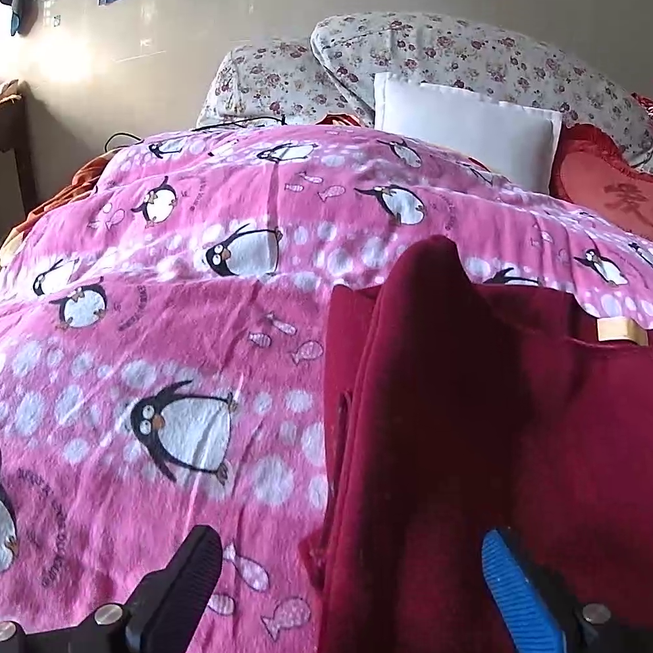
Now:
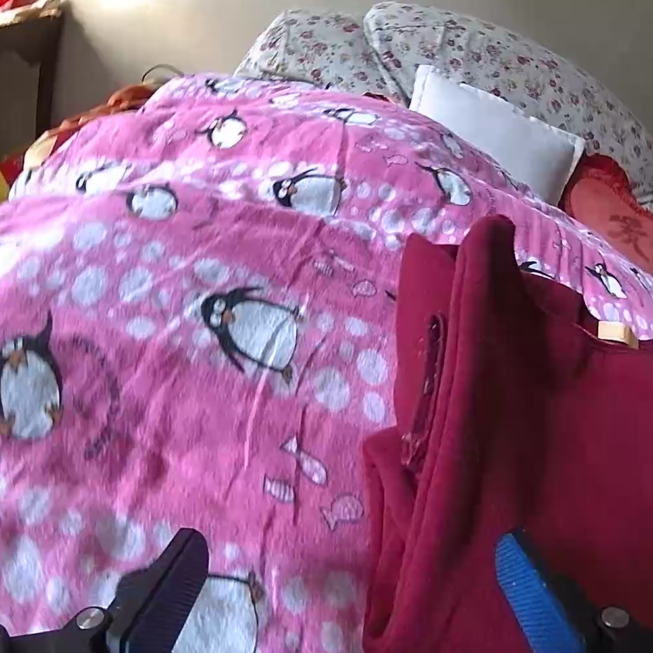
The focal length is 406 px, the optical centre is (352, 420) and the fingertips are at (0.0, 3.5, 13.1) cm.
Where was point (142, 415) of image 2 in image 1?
[87, 539]
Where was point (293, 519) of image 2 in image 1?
[232, 632]
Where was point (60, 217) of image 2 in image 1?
[8, 337]
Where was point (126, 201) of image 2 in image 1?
[59, 310]
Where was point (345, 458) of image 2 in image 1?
[290, 557]
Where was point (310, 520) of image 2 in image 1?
[251, 631]
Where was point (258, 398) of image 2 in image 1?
[192, 507]
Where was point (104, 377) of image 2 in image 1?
[50, 506]
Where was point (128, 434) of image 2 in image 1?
[77, 559]
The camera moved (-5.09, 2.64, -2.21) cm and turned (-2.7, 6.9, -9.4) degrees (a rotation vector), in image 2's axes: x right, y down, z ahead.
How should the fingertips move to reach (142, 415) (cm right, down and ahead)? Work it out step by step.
Match in image 1: (87, 539)
Lens distortion: too large to triangulate
Depth ≈ 15.0 cm
Right of the camera ≈ -8.6 cm
Down from the camera ≈ -0.2 cm
From the fingertips = (right, down, depth) - fingertips = (-8.6, -0.2, 15.0) - (0.0, 3.5, 13.1) = (-8.6, -3.7, 1.9) cm
Between the fingers? no
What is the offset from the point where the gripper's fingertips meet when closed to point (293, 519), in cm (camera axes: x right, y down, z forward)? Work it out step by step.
Match in image 1: (232, 632)
Lens distortion: too large to triangulate
Depth ≈ 15.4 cm
Right of the camera ≈ -2.3 cm
Down from the camera ≈ 3.9 cm
From the fingertips = (right, down, depth) - fingertips = (-2.3, 3.9, 15.4) - (0.0, 3.5, 13.1) = (-2.3, 0.4, 2.3) cm
Between the fingers? no
